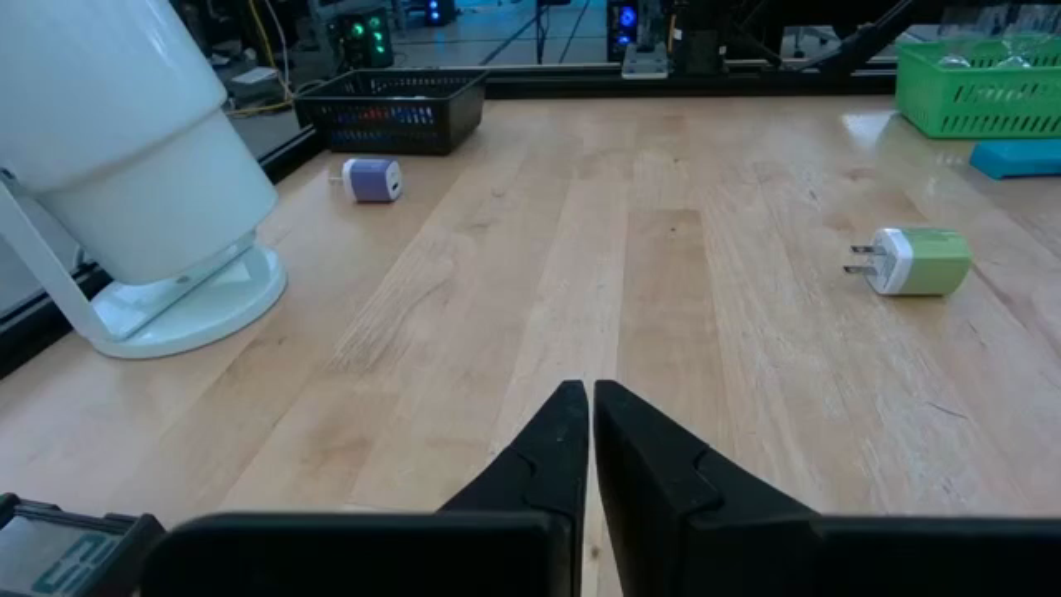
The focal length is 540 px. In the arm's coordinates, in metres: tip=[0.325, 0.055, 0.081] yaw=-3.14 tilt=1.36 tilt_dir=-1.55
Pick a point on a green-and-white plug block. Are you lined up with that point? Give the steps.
Green-and-white plug block: pixel (919, 264)
Going straight down, the gripper lands: below the picture
Gap right in the picture ≈ 0.169 m
Gap up in the picture ≈ 0.142 m
Picture right, in the arm's axes = (cos(yaw), sin(yaw)) = (cos(-3.14), sin(-3.14)) = (-1.000, -0.002)
Picture up, in the arm's axes = (-sin(yaw), cos(yaw)) = (0.002, -1.000)
Move = gap right × picture right + gap up × picture up = 0.169 × (-1.000, -0.002) + 0.142 × (0.002, -1.000) = (-0.169, -0.142) m
Target = tip + move = (0.325, 0.055) + (-0.169, -0.142) = (0.156, -0.087) m
Length of the move = √((-0.169)² + (-0.142)²) = 0.221 m
Lined up (within 0.02 m)? 0.221 ≥ 0.02, so no
